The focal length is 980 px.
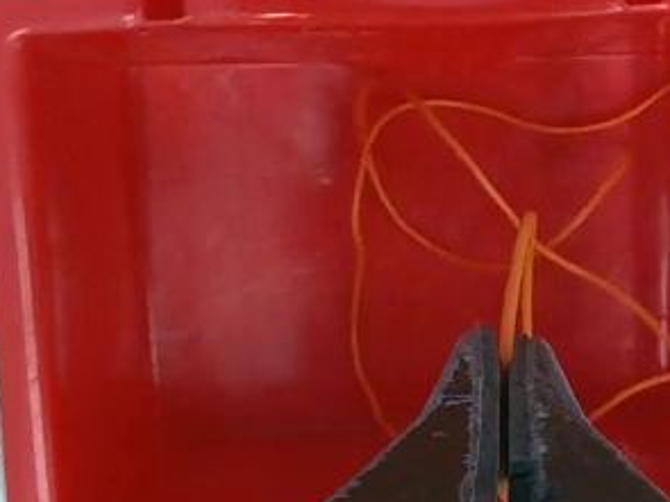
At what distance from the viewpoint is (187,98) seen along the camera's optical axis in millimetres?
263

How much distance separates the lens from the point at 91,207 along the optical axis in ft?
0.743

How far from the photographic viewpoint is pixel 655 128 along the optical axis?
254 mm

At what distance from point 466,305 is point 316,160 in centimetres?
5.6

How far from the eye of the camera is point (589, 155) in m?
0.257

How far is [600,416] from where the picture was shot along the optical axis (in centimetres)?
25.0

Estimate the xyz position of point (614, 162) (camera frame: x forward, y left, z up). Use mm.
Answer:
(256, -75, 24)

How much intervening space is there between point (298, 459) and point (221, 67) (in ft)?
0.337

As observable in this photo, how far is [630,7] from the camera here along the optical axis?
180mm

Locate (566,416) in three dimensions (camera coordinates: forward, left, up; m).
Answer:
(0.107, -0.026, -0.019)

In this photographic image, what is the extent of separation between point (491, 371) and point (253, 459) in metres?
0.147

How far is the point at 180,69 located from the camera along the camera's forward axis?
0.261 metres

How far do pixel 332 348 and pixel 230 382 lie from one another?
0.028 meters

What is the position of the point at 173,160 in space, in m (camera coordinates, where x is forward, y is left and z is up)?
(0.265, 0.040, 0.024)

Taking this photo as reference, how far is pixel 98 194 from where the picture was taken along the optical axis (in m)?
0.232

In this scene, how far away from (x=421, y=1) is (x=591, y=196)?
0.098 metres

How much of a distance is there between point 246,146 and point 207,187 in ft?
0.048

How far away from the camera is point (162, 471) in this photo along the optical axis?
256 millimetres
